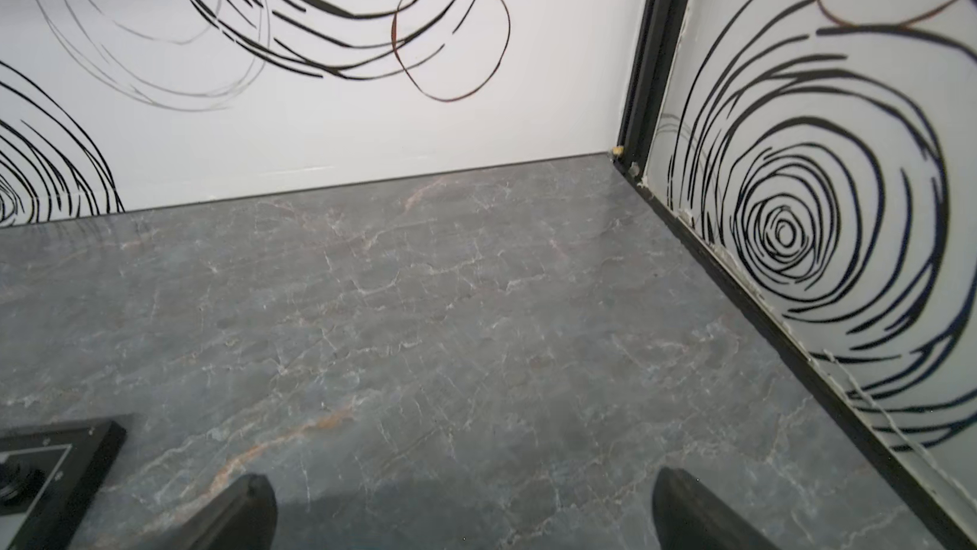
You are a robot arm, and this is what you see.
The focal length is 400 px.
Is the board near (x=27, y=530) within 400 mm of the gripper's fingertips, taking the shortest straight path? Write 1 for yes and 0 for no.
1

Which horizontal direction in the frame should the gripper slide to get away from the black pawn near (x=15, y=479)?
Right

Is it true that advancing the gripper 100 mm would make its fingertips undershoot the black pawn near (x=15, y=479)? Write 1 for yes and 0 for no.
0

